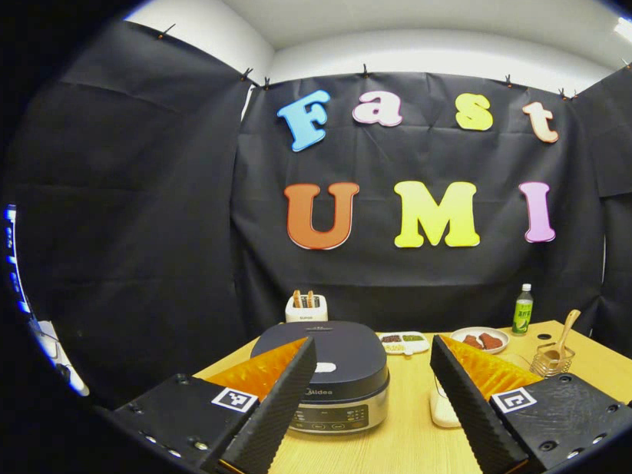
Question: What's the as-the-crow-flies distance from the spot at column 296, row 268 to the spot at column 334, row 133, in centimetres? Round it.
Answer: It's about 66 cm.

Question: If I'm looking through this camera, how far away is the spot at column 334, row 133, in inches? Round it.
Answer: Around 38 in.

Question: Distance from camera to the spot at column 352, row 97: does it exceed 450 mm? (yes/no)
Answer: Yes.

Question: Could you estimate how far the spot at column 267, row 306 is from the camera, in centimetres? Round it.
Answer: 101 cm from the camera.

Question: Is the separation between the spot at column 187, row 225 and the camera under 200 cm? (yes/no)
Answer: Yes.

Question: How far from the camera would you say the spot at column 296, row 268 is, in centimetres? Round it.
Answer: Close to 96 cm.

